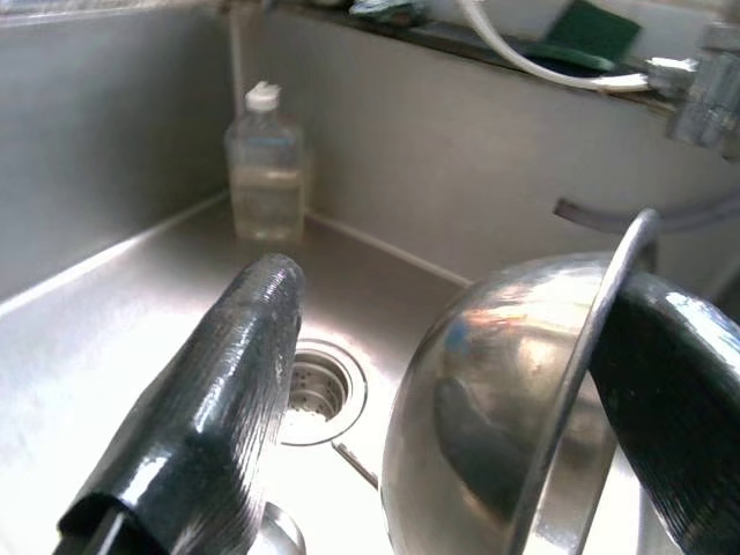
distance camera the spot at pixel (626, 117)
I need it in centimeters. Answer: The spot at pixel (626, 117) sits about 33.8cm away.
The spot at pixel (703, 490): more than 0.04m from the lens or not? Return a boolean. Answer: True
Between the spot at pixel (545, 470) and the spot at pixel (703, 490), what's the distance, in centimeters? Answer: About 2.1cm, straight-line.
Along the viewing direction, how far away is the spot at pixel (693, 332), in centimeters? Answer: I'd say 6.6cm.
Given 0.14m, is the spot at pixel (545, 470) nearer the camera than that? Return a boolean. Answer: True
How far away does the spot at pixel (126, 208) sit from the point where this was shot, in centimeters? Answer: Roughly 46.6cm from the viewpoint.
